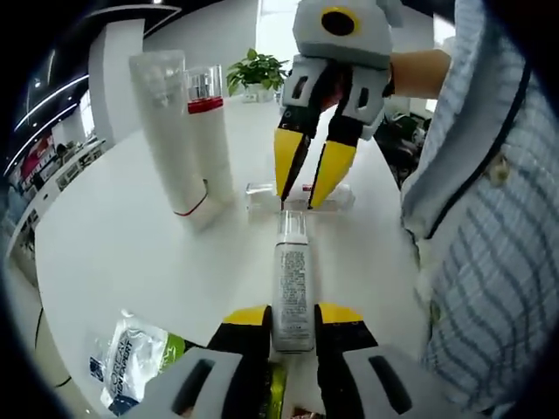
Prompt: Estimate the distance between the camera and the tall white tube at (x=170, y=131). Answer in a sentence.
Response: From the lens, the tall white tube at (x=170, y=131) is about 11.0 cm away.

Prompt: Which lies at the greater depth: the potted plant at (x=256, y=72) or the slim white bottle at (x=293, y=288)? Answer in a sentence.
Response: For the potted plant at (x=256, y=72) versus the slim white bottle at (x=293, y=288), the deeper object is the potted plant.

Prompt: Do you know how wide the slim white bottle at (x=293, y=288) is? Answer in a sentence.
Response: The real-world width of the slim white bottle at (x=293, y=288) is close to 2.7 cm.

